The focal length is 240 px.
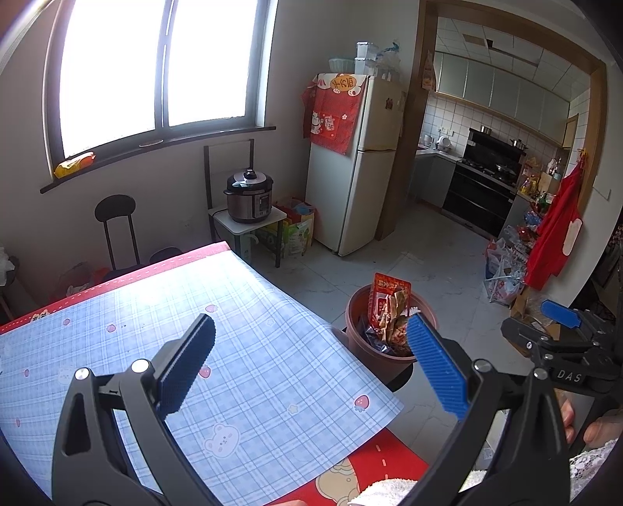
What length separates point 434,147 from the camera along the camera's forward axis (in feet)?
9.552

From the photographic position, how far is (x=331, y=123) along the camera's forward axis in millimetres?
1458

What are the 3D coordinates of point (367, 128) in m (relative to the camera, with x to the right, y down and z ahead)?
(0.343, -0.749, 1.317)

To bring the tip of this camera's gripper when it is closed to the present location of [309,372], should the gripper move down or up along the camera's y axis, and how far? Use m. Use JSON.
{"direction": "down", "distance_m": 0.185}

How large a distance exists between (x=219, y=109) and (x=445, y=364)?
173.8 cm

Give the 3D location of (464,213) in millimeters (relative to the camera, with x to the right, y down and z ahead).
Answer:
(2032, -485, 2714)

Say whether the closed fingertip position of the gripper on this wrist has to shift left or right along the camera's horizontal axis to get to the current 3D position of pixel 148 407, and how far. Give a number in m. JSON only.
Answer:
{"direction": "left", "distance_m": 0.047}

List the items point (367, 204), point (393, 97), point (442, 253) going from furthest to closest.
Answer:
point (442, 253), point (367, 204), point (393, 97)

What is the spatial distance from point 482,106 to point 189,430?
12.196 ft

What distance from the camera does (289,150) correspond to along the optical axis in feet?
5.684

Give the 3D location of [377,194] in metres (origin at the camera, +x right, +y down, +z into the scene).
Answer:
(0.507, -0.427, 1.782)

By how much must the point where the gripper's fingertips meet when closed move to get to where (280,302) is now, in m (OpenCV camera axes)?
(-0.067, 0.078, 0.373)

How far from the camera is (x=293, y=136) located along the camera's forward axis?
5.514 feet

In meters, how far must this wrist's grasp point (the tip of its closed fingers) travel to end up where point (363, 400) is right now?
0.300

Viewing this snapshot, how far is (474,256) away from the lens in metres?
2.172

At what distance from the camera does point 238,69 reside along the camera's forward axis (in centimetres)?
124.1

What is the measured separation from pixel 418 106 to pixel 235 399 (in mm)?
2078

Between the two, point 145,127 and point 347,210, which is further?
point 347,210

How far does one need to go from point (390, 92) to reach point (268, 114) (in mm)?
843

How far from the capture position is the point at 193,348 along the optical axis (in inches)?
3.33

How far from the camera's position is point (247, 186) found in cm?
122.2

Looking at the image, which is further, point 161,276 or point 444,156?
point 444,156

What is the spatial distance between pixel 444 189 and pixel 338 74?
2.247m

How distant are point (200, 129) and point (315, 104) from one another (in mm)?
813

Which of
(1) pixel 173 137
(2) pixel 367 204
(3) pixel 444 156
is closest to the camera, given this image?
(1) pixel 173 137

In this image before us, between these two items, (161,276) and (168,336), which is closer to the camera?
(168,336)

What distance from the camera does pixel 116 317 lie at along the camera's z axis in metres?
0.415
